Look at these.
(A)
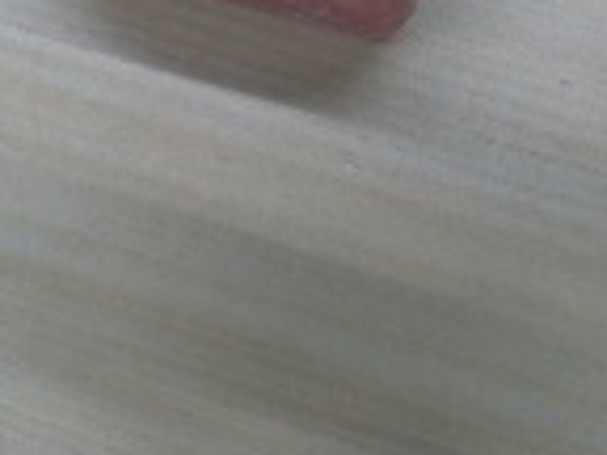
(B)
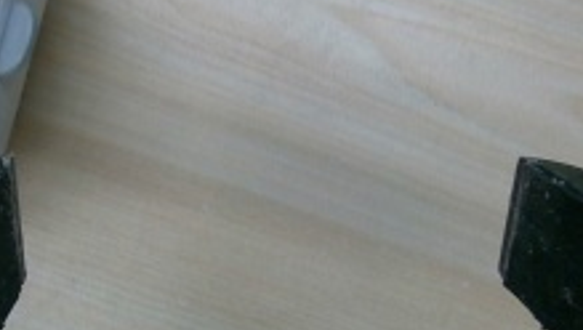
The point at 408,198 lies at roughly 20.0 cm from the camera.
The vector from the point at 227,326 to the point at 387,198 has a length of 6.8 cm.
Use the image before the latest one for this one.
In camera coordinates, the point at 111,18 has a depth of 14.1 cm.
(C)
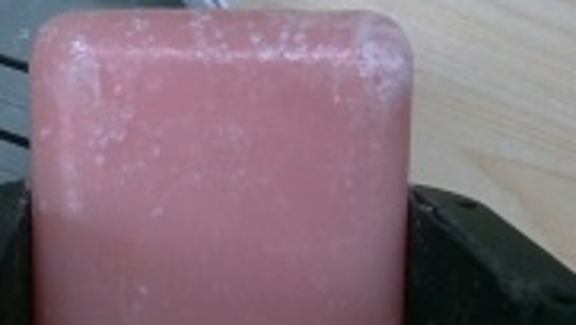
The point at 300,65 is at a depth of 8.1 cm.
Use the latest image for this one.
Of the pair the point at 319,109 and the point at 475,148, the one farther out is the point at 475,148.
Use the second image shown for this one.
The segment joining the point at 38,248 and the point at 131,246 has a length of 3.2 cm.
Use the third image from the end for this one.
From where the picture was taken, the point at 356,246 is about 14.1 cm away.
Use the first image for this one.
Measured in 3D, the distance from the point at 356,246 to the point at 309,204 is 1.0 cm.
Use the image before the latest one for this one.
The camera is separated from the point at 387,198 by 19.9 cm.
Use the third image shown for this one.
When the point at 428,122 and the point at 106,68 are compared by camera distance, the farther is the point at 428,122.
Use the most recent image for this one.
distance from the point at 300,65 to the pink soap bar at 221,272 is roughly 2.5 cm
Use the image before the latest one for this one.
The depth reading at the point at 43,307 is 18.4 cm.
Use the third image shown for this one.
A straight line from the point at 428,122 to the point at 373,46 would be 12.4 cm long.
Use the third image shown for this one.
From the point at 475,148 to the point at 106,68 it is 14.7 cm.
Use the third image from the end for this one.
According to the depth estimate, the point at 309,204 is 14.1 cm from the camera.
